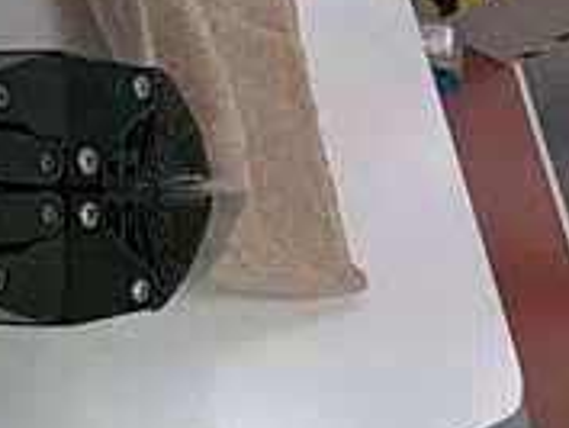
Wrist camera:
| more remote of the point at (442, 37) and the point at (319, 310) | The point at (442, 37). |
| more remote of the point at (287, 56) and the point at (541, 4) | The point at (541, 4). |
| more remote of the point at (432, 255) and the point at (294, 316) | The point at (432, 255). |
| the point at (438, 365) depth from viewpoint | 513 mm. |
